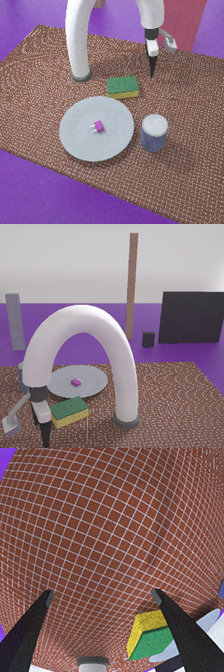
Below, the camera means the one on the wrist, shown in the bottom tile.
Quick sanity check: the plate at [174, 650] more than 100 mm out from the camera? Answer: Yes
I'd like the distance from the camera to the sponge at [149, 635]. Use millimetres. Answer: 117 mm
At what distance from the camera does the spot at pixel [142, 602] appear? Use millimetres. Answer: 142 mm
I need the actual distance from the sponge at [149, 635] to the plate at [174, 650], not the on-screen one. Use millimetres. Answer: 306 mm
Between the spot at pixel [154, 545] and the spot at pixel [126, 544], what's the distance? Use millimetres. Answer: 33 mm
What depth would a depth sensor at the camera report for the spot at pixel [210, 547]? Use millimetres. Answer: 130 mm
